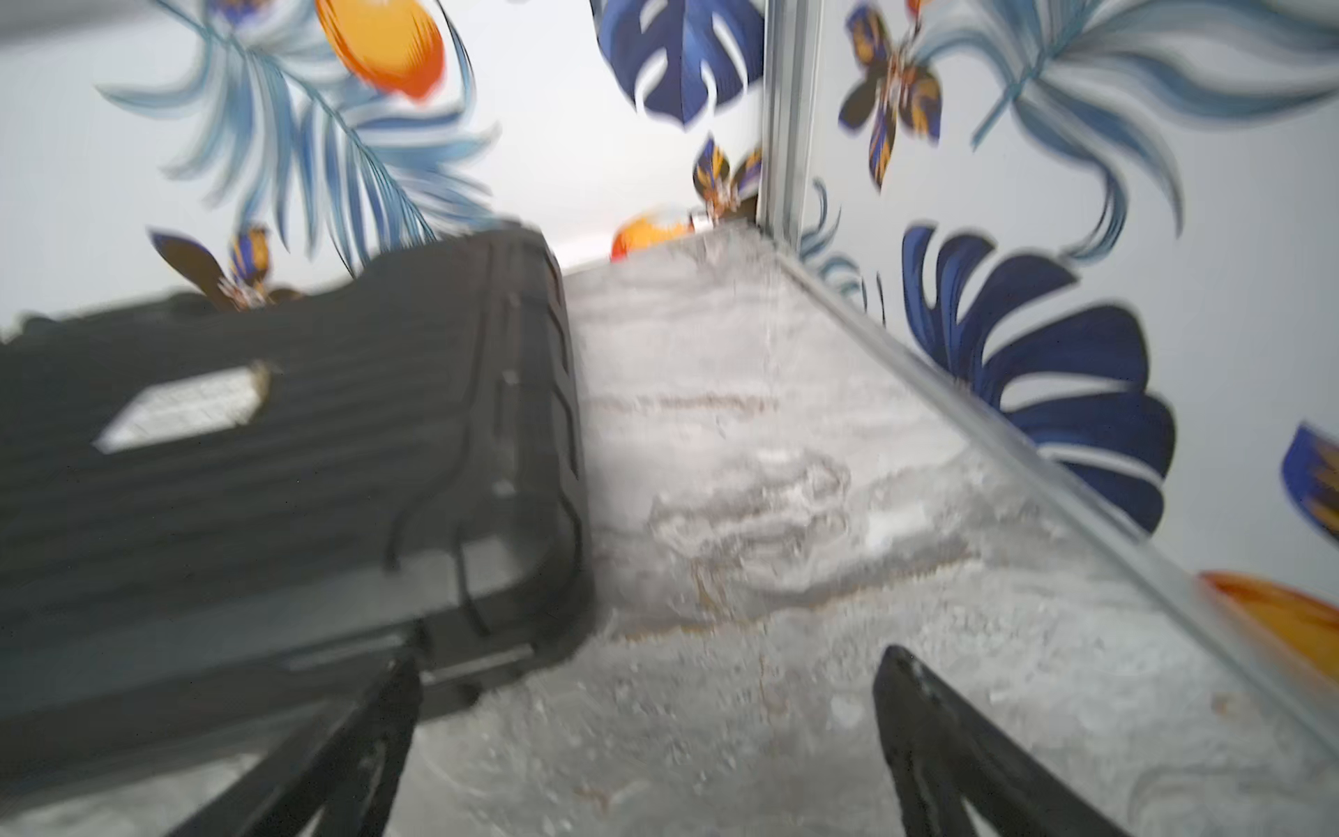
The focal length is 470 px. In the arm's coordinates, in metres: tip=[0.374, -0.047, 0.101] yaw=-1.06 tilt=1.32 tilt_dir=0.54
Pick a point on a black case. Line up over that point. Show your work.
Black case: pixel (290, 450)
Spot straight below the gripper: (683, 801)
Gap right in the image ~ -0.149 m
Gap up in the image ~ 0.092 m
Image right, in the arm's axes = (cos(yaw), sin(yaw)) = (cos(-1.06), sin(-1.06)) = (0.489, -0.872)
Image up, in the arm's axes = (-sin(yaw), cos(yaw)) = (0.872, 0.489)
Move = gap right * image right + gap up * image up = -0.149 * (0.489, -0.872) + 0.092 * (0.872, 0.489) = (0.007, 0.175) m
New position = tip + move = (0.374, -0.047) + (0.007, 0.175) = (0.381, 0.128) m
Length of the move = sqrt(0.007**2 + 0.175**2) = 0.175 m
Lined up already (within 0.02 m)? 0.175 >= 0.02, so no
